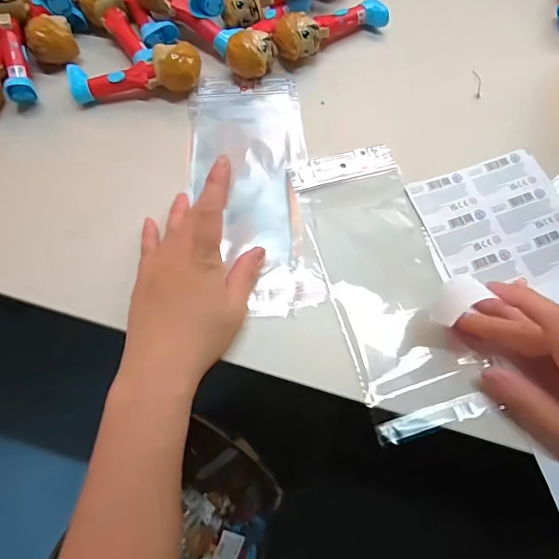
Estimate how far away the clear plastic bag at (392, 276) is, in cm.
34.5
